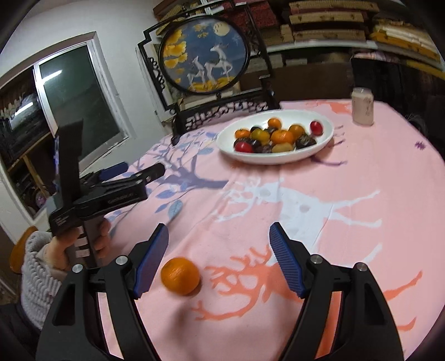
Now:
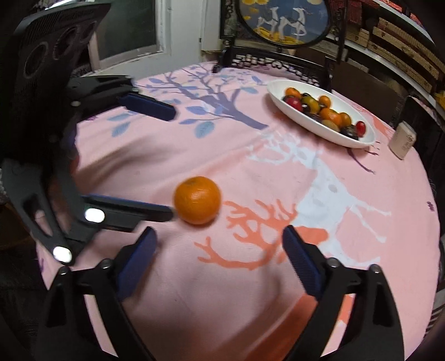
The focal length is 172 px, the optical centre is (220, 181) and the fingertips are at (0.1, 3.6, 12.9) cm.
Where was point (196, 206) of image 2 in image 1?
[176, 282]
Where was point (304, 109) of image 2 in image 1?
[254, 147]
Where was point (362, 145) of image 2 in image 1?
[322, 145]
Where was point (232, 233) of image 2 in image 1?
[217, 291]
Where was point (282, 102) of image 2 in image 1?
[231, 153]
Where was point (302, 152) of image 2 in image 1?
[264, 189]
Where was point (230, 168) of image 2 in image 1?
[202, 238]
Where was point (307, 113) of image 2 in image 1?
[258, 148]
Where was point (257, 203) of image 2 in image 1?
[232, 260]
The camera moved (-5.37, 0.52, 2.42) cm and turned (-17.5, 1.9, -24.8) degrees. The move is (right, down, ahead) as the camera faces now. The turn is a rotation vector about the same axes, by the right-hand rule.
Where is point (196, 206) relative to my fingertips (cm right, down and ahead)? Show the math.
Same point in image 1: (176, 282)
Lens distortion: too large to triangulate
Depth by eye ~ 12.7 cm
Right of the camera = (x - centre x) * depth / focal length = (196 - 220) * 12.7 / 172 = -1.8 cm
Down from the camera = (y - centre y) * depth / focal length = (206 - 181) * 12.7 / 172 = 1.8 cm
From the fingertips = (right, down, depth) - fingertips = (-1.8, 1.8, 12.7) - (0.1, 3.6, 12.9) = (-1.9, -1.8, -0.2) cm
Would the fingertips close on that exact spot? maybe
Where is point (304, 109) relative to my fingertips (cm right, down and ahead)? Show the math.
Same point in image 1: (254, 147)
Lens distortion: too large to triangulate
Depth by eye ~ 25.5 cm
Right of the camera ~ 14.8 cm
Down from the camera ~ -12.6 cm
From the fingertips = (right, down, depth) - fingertips = (14.8, -12.6, 25.5) - (0.1, 3.6, 12.9) = (14.7, -16.2, 12.6) cm
Would the fingertips close on that exact spot? no
